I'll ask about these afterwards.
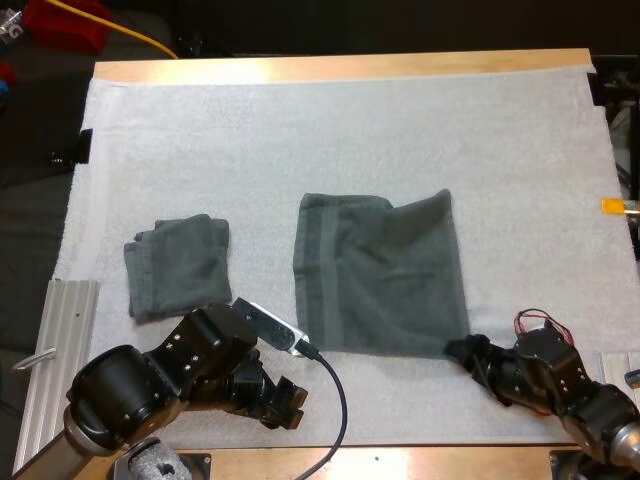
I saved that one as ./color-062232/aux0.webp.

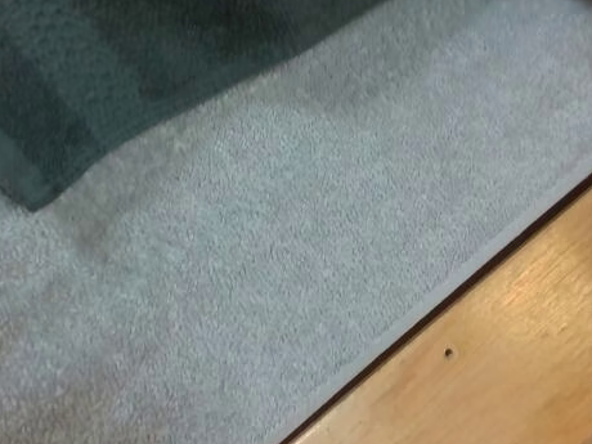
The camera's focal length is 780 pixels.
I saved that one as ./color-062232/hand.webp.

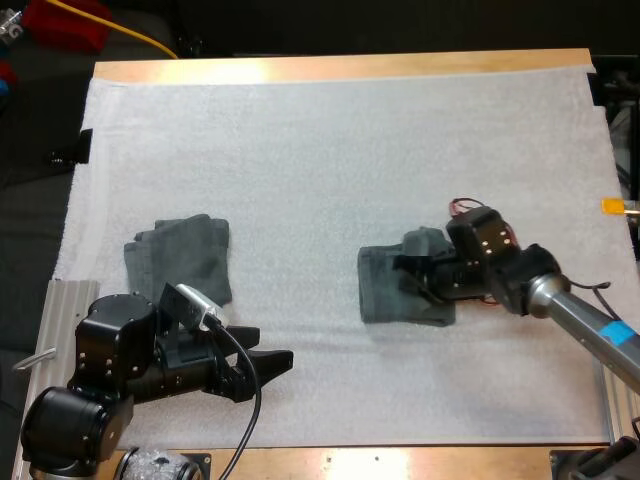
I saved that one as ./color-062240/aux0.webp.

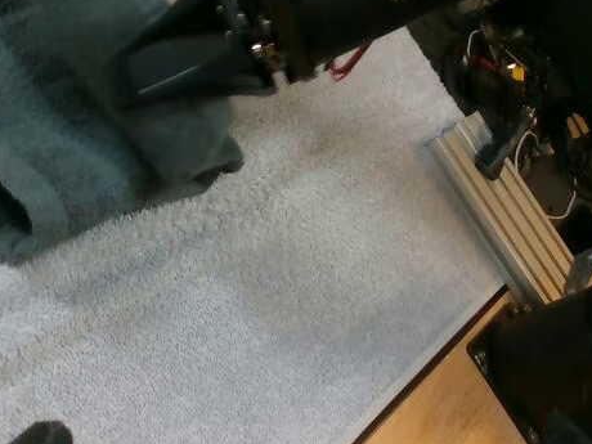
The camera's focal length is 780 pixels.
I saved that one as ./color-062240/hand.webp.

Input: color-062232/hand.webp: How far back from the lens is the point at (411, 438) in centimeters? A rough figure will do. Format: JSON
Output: {"estimate_cm": 34}
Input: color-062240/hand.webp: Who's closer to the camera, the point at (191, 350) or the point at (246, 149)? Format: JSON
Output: {"estimate": "point at (191, 350)"}
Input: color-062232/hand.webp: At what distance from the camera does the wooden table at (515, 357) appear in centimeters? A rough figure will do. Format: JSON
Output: {"estimate_cm": 36}
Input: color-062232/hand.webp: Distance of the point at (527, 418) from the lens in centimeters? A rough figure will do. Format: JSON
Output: {"estimate_cm": 36}
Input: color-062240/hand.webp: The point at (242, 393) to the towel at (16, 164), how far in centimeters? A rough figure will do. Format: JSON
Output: {"estimate_cm": 16}
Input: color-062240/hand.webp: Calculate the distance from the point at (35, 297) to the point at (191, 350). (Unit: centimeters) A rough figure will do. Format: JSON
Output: {"estimate_cm": 8}
